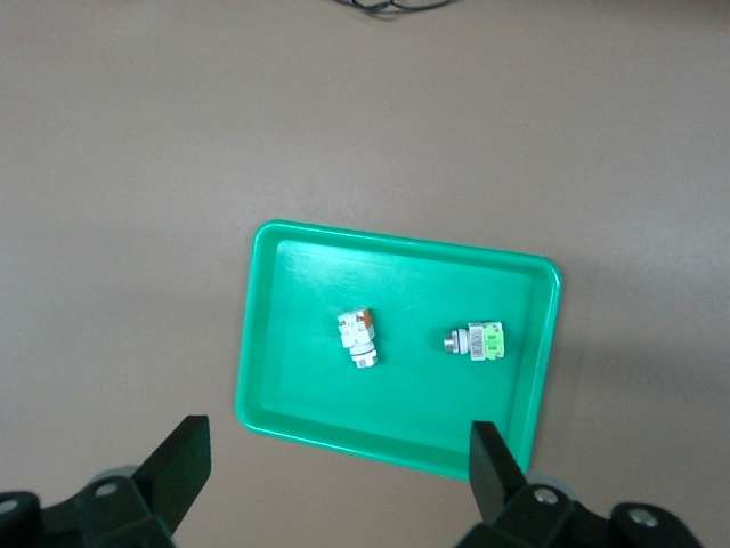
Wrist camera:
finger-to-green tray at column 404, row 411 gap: 366 mm
